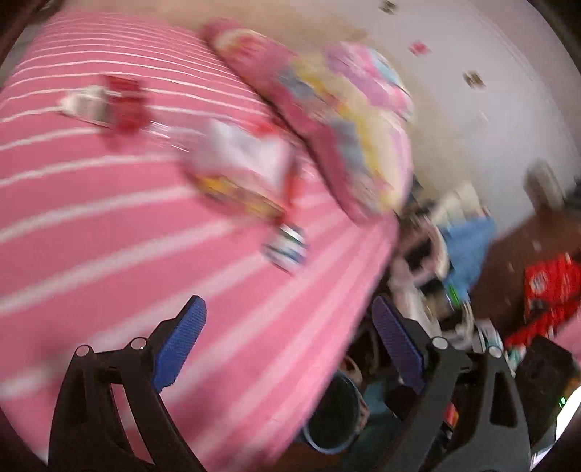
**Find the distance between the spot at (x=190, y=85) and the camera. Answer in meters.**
0.423 m

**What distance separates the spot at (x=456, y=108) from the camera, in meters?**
1.182 m

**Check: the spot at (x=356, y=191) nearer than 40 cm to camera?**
no

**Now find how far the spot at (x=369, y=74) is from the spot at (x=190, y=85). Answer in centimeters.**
51.5 cm

